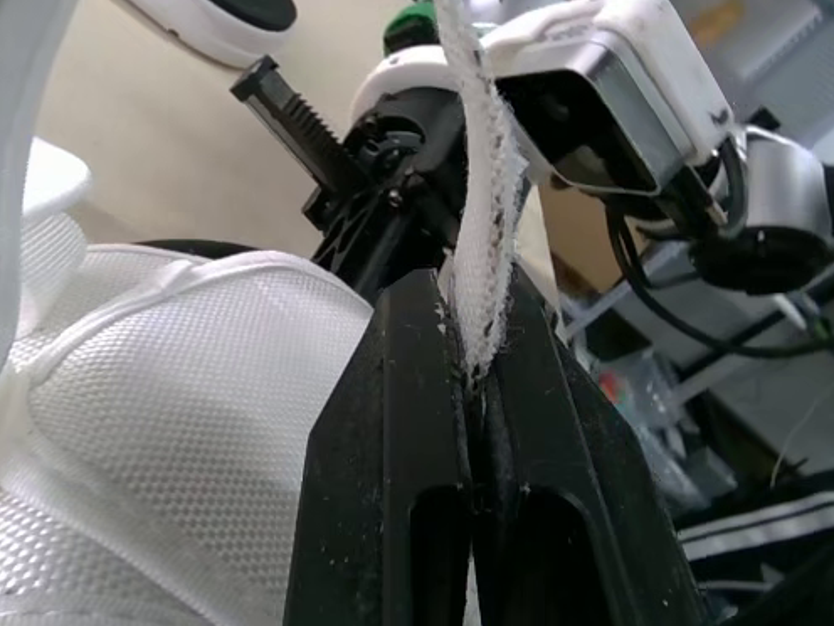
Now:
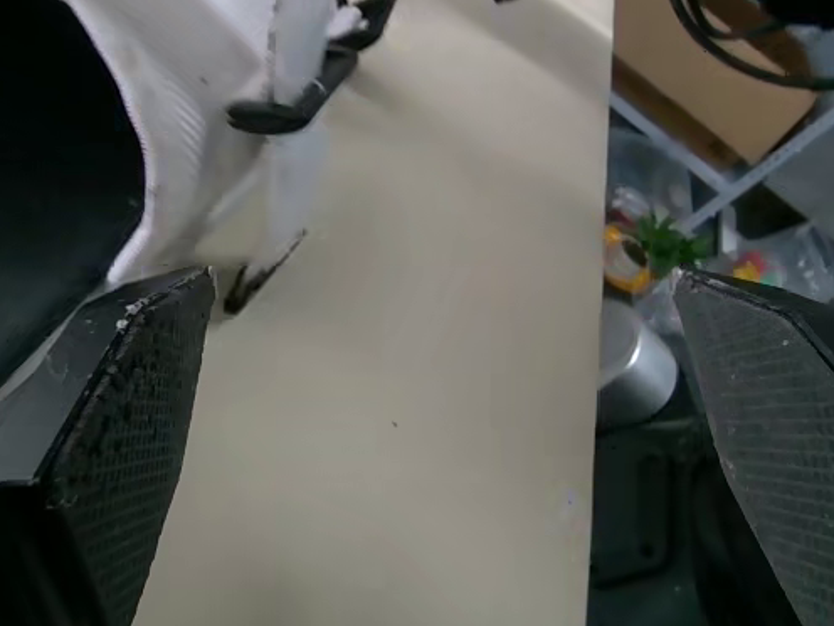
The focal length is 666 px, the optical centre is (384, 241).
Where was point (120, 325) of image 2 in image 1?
on the gripper
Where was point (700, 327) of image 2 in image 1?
on the gripper
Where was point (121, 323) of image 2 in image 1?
on the gripper
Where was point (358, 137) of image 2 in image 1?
hidden
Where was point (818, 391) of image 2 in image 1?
on the gripper
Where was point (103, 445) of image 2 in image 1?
on the gripper
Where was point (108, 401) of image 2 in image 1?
on the gripper
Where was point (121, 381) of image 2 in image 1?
on the gripper
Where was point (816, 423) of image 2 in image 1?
on the gripper
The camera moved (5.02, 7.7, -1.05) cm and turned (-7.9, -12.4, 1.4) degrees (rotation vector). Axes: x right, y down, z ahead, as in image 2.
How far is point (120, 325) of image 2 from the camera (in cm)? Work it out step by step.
Same point in image 1: it moves with the camera, so can't triangulate
Depth ≈ 7.1 cm
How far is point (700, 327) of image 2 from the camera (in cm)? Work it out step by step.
Same point in image 1: it moves with the camera, so can't triangulate
Depth ≈ 9.4 cm
